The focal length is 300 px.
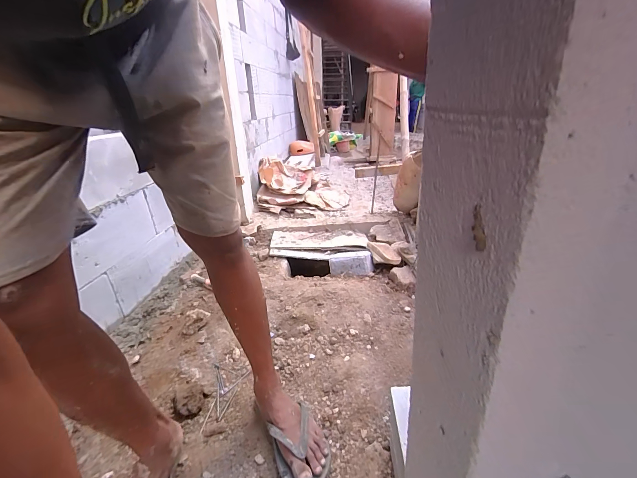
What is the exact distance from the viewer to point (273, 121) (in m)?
2.604

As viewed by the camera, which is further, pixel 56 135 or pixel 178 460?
pixel 178 460

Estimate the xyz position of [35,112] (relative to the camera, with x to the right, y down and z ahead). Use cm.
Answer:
(-34.0, -15.2, 36.0)

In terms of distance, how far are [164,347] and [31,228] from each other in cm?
72.5

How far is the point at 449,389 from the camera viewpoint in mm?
202

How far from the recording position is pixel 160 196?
4.017 feet

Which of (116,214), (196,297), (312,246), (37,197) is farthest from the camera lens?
(312,246)

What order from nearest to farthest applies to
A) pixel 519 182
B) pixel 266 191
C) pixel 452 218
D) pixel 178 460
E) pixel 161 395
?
pixel 519 182
pixel 452 218
pixel 178 460
pixel 161 395
pixel 266 191

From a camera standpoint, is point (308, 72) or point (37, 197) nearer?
point (37, 197)

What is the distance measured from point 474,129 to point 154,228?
1291 millimetres

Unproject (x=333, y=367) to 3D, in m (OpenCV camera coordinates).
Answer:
(0.044, 0.366, 0.852)

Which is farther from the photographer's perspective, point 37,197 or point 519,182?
point 37,197

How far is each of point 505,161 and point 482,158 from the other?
0.053 feet

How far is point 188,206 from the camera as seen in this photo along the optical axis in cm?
50.8

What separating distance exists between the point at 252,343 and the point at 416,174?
1.282 m

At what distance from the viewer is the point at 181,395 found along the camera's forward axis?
0.739 m

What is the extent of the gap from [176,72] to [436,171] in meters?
0.427

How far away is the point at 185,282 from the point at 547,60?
1.369 meters

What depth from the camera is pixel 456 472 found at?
20.5cm

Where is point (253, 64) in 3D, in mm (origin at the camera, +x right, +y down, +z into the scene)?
(-472, -1257, 2159)

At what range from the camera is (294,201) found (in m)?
2.128

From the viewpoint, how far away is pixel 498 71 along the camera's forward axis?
0.378ft

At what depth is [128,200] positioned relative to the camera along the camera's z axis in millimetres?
1066
